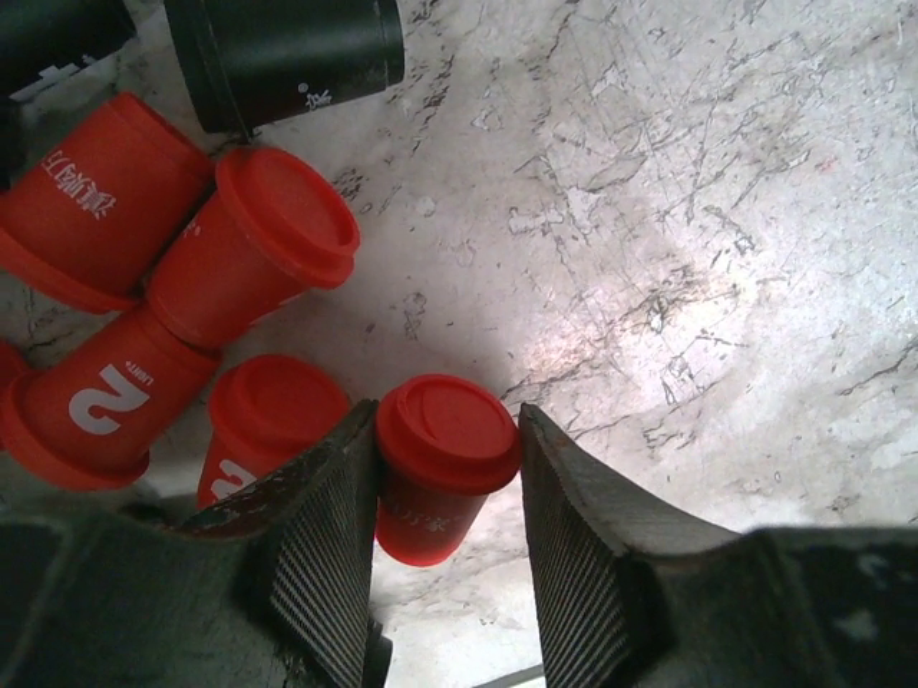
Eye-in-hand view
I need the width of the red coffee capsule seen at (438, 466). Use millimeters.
31
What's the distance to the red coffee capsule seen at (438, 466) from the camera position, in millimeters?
123
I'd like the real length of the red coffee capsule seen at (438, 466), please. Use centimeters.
4.8
